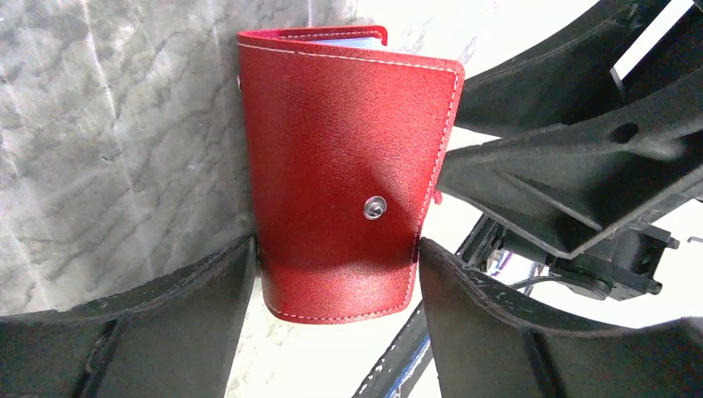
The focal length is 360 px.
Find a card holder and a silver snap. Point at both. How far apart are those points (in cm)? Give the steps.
Card holder: at (350, 108), depth ~ 11.2 cm
Silver snap: at (374, 206), depth ~ 12.9 cm
Offset in the image plane ~ 3.2 cm
Depth offset = 12.9 - 11.2 = 1.7 cm
Straight-line distance = sqrt(offset in the image plane**2 + depth offset**2) = sqrt(3.2**2 + 1.7**2) = 3.6 cm
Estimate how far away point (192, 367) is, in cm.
9.2
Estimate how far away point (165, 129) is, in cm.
11.1
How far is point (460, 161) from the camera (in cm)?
15.4
